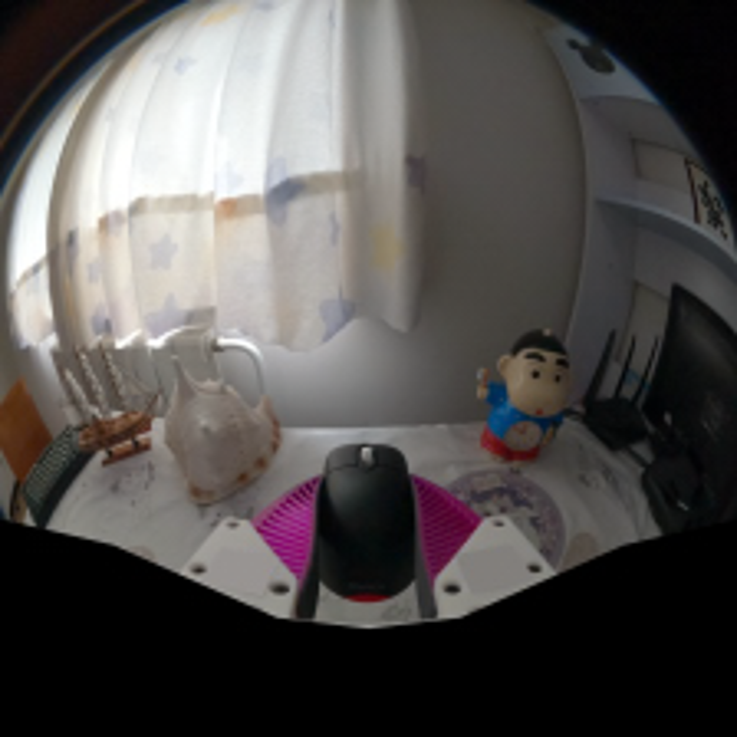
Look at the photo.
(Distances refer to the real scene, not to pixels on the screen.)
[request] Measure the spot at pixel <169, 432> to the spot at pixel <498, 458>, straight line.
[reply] 53.6 cm
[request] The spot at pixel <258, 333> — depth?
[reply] 57.8 cm
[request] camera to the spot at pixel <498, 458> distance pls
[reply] 44.4 cm
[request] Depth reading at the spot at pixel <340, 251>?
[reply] 54.4 cm
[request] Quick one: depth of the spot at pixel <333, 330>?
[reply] 57.4 cm
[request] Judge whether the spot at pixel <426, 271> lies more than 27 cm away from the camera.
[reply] Yep
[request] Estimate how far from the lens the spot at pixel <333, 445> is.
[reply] 47.9 cm
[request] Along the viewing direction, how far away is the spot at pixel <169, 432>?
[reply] 34.8 cm
